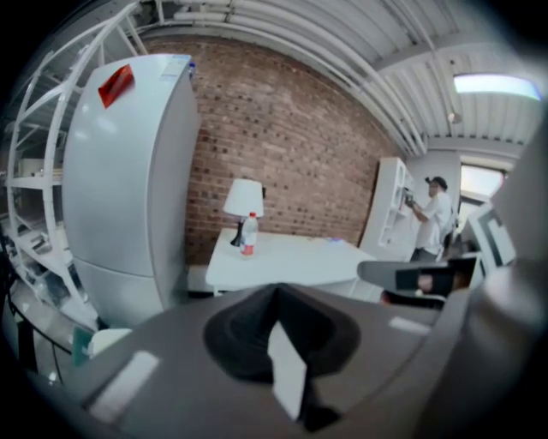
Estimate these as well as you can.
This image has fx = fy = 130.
**Could you check which is nearer to the camera, pixel (292, 190) or pixel (366, 182)? Answer in JSON.**
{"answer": "pixel (292, 190)"}

**Estimate the distance between the camera and the desk at (287, 262). Answer in m. Answer in JSON.**
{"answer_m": 0.619}

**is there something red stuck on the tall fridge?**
yes, near the top

**What is the depth value of pixel (163, 295)? Answer in m. Answer in JSON.**
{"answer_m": 0.430}

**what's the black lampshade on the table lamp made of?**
the lampshade is actually white, and i can't tell what it's made of.

**depth of pixel (217, 217) relative to pixel (169, 211), how much more
Answer in m. Answer in JSON.**
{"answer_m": 0.417}

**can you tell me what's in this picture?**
it's a fisheye view from a gripper of a room with a tall fridge, a white table holding a lamp and a bottle, a brick wall, and a person in a cap on the right.

